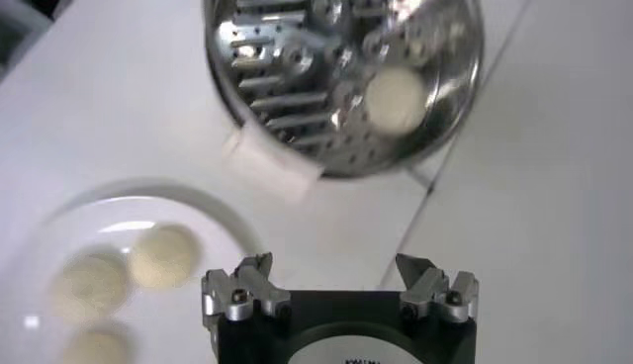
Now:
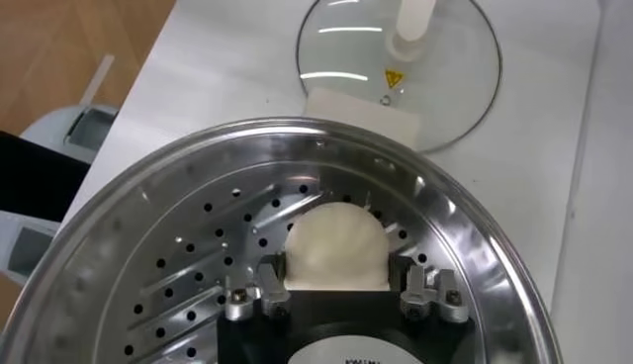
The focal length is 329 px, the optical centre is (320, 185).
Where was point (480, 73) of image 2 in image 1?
out of view
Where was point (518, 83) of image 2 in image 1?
out of view
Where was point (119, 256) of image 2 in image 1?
out of view
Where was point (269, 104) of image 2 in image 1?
out of view
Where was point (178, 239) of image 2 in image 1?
out of view
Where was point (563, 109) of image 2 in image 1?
[501, 23]
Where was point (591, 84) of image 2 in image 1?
[522, 15]
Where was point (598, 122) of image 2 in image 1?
[517, 39]
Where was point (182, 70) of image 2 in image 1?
out of view
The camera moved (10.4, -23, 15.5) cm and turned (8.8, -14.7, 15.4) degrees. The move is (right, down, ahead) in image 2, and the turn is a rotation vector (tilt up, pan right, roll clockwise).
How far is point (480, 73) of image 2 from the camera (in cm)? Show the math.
Same point in image 1: out of view, so can't triangulate
Estimated depth ≈ 45.3 cm
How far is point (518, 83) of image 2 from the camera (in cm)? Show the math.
Same point in image 1: out of view, so can't triangulate
Estimated depth ≈ 44.9 cm
